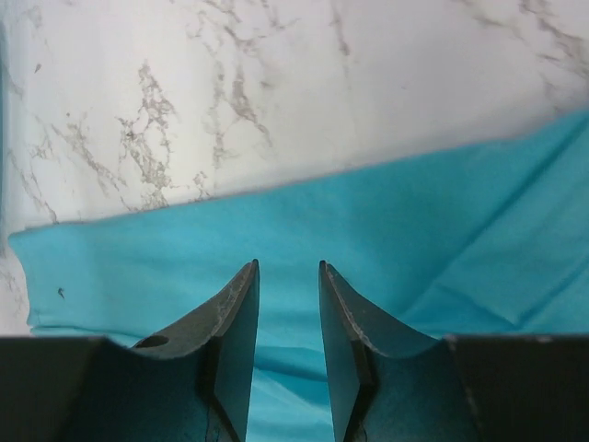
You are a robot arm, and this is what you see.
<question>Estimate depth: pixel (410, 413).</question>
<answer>2in.</answer>
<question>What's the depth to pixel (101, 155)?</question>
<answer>12in.</answer>
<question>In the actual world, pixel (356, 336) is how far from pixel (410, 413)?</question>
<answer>1in.</answer>
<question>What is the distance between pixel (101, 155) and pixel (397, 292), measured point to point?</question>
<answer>11in.</answer>
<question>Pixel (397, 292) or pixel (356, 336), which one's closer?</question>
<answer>Pixel (356, 336).</answer>
